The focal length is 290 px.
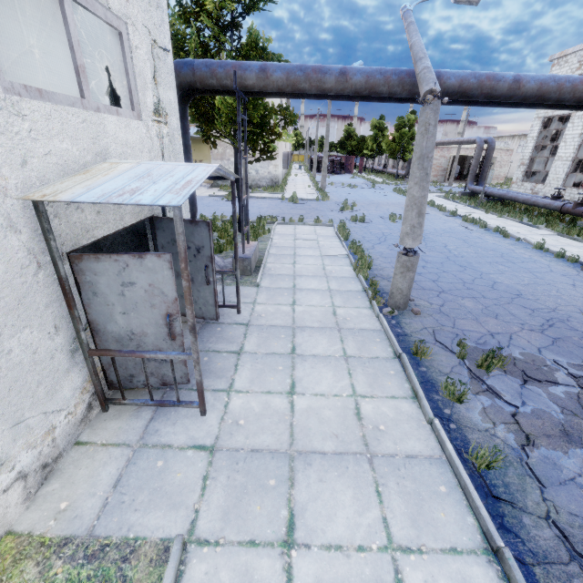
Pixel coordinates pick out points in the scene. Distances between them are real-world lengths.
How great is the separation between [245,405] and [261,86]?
7164mm

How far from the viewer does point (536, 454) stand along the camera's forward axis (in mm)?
3791

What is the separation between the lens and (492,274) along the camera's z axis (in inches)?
388

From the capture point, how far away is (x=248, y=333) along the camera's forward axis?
6.14 meters

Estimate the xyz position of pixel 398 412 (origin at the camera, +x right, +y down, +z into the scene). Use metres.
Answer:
(1.62, 1.83, 4.41)

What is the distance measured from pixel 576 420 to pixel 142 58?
358 inches

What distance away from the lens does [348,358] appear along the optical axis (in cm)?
553

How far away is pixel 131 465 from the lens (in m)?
3.52

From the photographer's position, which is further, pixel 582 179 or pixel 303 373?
pixel 582 179

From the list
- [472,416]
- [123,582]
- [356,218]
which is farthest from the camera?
[356,218]

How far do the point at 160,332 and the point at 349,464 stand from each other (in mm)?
3076

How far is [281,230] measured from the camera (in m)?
14.2

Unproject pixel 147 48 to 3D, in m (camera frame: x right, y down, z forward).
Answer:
(-2.55, -4.29, 5.15)

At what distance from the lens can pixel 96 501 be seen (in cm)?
316

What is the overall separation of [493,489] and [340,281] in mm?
6079

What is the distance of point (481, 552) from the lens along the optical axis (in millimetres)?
2879

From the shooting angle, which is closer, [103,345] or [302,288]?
[103,345]

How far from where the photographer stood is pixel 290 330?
633cm

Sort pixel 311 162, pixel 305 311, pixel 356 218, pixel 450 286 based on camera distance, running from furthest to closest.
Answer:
1. pixel 311 162
2. pixel 356 218
3. pixel 450 286
4. pixel 305 311

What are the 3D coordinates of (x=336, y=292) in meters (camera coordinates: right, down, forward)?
(1.25, 0.04, 8.11)

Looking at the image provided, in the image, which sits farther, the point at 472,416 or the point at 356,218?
the point at 356,218

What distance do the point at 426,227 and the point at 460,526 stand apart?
50.8ft

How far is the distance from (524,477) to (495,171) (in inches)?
2120
